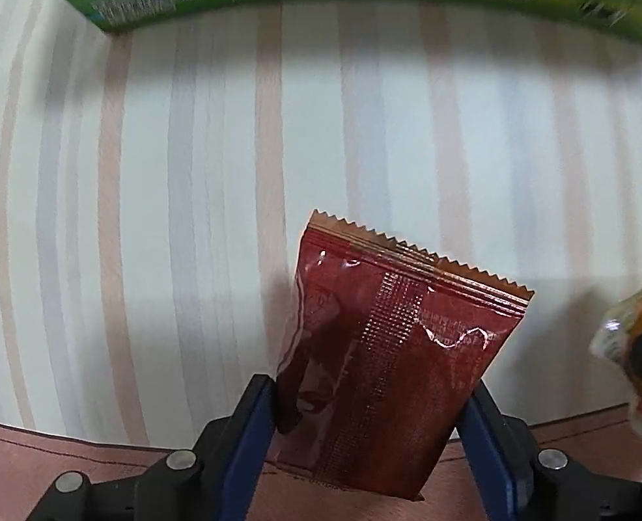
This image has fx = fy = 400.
Input: How far does the camera sit from the dark red foil pouch seen at [394, 350]?
Output: 9.4 centimetres
Input: Quick one: the point at [223, 0] or the point at [316, 246], which is farther out from the camera?
Output: the point at [223, 0]
Input: Find the depth of the point at [514, 114].
Output: 15.7 centimetres
Input: Distance from the point at [431, 221] to the dark red foil pouch seen at [394, 350]?
Output: 8.1 centimetres
